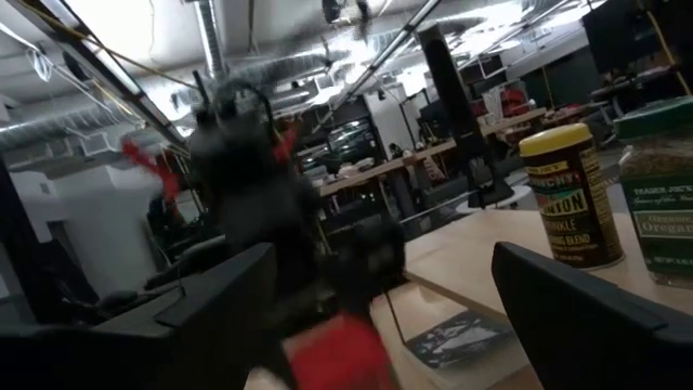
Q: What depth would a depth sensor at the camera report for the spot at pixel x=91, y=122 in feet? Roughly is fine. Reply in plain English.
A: 13 ft or so.
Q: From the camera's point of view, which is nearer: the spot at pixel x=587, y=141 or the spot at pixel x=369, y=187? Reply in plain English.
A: That would be the spot at pixel x=587, y=141.
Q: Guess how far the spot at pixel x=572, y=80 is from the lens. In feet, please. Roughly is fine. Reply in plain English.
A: Approximately 16 ft.
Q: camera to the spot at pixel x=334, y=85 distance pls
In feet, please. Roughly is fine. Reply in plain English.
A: Roughly 17 ft from the viewpoint.
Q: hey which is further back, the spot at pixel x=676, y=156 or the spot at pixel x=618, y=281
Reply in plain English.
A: That would be the spot at pixel x=618, y=281.
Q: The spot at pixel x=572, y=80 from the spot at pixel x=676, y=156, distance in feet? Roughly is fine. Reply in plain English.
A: Straight line: 18 ft.
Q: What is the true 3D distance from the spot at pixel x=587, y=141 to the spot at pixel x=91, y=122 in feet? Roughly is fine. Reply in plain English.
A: Somewhere around 16 ft.
